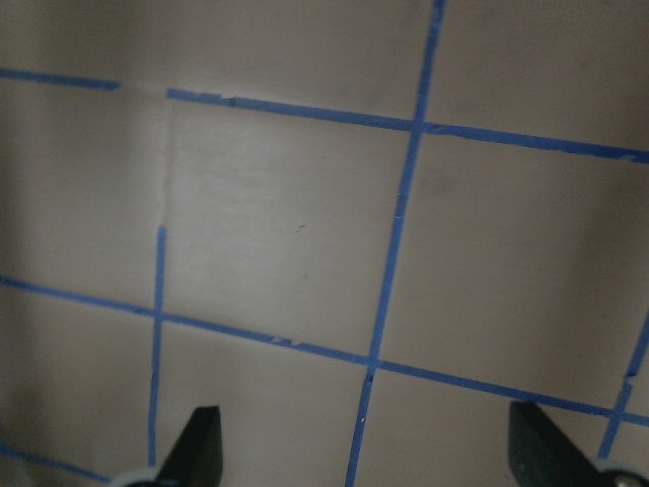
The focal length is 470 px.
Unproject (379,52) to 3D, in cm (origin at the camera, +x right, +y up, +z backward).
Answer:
(4.4, 16.7, -41.6)

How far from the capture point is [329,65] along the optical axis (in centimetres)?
42.8

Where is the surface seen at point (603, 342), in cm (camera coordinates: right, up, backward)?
(25.4, -9.5, -43.4)

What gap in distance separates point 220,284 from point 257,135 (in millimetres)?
164

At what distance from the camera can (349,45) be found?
1.378 ft

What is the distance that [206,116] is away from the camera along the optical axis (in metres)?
0.464

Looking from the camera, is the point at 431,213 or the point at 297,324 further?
the point at 297,324

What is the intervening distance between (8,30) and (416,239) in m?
0.476

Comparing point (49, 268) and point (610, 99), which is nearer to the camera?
point (610, 99)

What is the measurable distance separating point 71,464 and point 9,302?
9.01 inches

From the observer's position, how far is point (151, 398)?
0.561 metres

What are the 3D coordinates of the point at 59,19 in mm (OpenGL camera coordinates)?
(-275, 224, -473)

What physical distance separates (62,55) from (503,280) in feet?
1.632

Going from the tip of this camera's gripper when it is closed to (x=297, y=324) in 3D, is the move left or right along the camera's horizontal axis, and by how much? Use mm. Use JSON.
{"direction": "left", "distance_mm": 45}

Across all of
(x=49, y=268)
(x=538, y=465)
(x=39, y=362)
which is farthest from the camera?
(x=39, y=362)

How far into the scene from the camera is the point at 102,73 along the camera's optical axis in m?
0.477

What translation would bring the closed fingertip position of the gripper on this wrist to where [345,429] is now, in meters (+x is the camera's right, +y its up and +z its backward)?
(0.006, -0.148, -0.355)

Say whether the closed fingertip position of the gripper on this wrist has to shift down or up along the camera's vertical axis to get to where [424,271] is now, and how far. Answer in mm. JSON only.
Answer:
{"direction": "up", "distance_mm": 30}

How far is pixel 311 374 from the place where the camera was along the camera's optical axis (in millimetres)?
507

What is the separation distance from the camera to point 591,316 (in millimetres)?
431

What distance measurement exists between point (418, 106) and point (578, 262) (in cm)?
20.2

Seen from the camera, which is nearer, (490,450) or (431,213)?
(431,213)

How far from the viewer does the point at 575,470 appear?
110 mm

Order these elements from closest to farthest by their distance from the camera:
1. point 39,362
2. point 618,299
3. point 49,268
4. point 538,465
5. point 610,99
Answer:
1. point 538,465
2. point 610,99
3. point 618,299
4. point 49,268
5. point 39,362

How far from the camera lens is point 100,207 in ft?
1.688

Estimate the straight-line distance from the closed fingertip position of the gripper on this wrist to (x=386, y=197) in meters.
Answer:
0.306

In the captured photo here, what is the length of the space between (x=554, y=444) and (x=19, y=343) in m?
0.651
